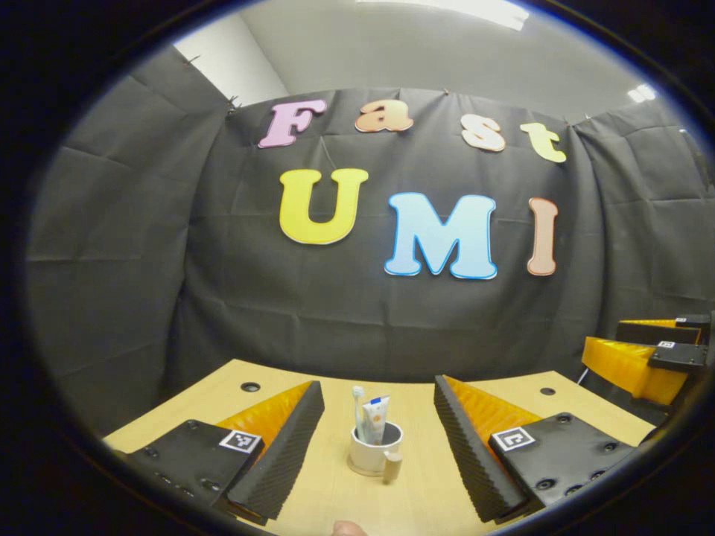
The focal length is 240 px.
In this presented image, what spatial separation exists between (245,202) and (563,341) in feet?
5.094

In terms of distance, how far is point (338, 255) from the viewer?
871mm

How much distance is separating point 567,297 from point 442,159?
2.814ft

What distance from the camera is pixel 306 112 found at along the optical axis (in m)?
0.980

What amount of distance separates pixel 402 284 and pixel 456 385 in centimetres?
71.9

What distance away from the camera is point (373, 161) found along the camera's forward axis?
0.908 metres

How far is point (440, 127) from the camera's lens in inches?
34.24

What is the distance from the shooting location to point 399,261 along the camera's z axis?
2.757 feet

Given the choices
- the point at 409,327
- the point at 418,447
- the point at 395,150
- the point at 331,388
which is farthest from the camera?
the point at 395,150

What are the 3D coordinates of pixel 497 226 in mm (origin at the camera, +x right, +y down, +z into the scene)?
(523, -181, 770)

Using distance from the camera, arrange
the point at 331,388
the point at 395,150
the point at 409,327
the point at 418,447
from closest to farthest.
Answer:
the point at 418,447 < the point at 331,388 < the point at 409,327 < the point at 395,150

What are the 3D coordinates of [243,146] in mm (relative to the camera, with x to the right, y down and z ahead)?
(-600, -702, 967)

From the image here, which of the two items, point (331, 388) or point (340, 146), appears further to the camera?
point (340, 146)

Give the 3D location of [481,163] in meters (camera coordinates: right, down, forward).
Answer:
(0.505, -0.503, 0.806)

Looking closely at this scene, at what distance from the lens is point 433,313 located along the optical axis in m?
0.795

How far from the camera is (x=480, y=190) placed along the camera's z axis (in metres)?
0.798

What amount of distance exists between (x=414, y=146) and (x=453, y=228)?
1.488 ft

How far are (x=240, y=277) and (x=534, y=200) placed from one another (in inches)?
49.38

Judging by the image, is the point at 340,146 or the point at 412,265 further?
the point at 340,146

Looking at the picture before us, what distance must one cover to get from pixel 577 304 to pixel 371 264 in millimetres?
930

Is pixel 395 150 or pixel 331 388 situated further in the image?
pixel 395 150

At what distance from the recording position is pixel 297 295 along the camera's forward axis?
0.864 m

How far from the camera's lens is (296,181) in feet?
3.028
